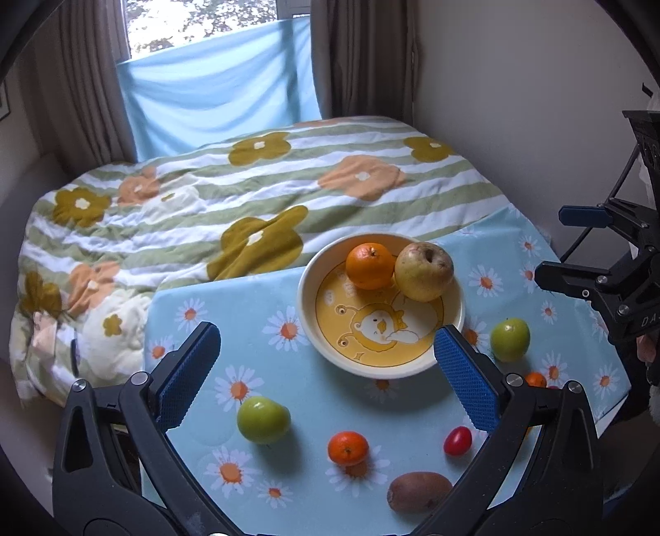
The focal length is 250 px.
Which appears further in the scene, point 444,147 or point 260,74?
point 260,74

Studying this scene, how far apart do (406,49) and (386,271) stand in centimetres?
135.2

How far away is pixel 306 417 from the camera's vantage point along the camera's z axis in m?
0.224

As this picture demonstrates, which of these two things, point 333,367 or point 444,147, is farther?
point 444,147

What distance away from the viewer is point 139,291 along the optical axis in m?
0.555

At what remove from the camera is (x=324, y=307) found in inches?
11.93

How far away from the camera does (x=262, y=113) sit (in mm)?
1263

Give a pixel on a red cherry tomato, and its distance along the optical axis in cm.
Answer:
(457, 440), 17.4 cm

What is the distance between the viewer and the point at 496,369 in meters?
0.069

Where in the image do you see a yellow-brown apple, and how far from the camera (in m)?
[424, 271], 0.258 m

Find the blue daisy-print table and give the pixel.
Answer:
(256,297)

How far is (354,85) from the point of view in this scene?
1158mm

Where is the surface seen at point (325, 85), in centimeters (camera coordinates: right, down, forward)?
(-1.8, -89.2, 115.0)

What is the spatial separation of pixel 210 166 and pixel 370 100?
93.3 centimetres

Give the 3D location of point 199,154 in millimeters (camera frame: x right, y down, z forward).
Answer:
(-557, -419, 939)

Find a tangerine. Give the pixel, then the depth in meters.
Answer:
(347, 447), 0.179 meters

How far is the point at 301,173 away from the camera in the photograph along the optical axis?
0.838 m

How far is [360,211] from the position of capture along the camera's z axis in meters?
0.696

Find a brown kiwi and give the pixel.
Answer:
(419,492)

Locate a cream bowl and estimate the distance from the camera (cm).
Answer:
[430, 317], 28.7 cm

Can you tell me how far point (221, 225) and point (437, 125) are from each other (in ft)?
3.740

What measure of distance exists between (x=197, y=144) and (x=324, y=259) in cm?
134.4

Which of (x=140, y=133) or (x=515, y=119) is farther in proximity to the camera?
(x=140, y=133)
